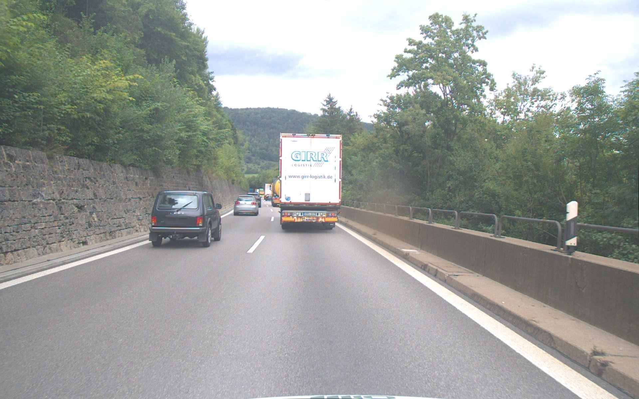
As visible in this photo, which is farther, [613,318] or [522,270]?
[522,270]

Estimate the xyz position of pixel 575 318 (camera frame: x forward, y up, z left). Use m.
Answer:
(6.54, -1.41, -3.06)

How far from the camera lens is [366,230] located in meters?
22.6

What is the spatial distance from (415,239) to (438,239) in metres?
2.67

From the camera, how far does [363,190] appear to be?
57258 millimetres

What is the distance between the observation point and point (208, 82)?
2942 inches

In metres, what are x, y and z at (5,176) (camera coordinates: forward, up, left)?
(11.42, 0.41, 6.79)

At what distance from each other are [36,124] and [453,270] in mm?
10615

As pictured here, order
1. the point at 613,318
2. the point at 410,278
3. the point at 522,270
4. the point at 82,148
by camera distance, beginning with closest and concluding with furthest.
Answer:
the point at 613,318 < the point at 522,270 < the point at 410,278 < the point at 82,148

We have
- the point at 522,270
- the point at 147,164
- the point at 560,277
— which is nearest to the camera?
the point at 560,277

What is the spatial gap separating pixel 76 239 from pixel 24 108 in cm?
350

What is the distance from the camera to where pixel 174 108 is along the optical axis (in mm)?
24317

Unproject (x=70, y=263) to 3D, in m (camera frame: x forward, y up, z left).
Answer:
(12.17, -1.45, 5.75)

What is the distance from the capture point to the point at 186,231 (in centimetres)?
1426

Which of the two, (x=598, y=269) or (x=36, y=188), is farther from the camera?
(x=36, y=188)

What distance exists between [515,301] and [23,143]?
11910mm

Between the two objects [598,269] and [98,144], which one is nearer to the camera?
[598,269]

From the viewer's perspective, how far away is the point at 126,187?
19.6m

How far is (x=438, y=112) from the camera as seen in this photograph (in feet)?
101

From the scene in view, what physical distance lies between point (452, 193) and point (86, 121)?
19834 mm

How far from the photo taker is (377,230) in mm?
22804

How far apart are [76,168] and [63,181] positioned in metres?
1.30

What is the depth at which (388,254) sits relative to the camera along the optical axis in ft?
47.7
